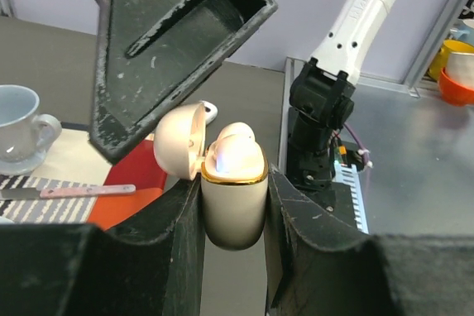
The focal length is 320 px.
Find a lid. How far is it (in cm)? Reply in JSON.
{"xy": [181, 131], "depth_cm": 10.2}
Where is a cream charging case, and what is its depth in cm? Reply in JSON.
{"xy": [232, 168], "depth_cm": 10.0}
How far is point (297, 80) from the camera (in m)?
0.47
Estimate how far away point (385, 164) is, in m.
0.54
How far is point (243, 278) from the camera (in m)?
0.37
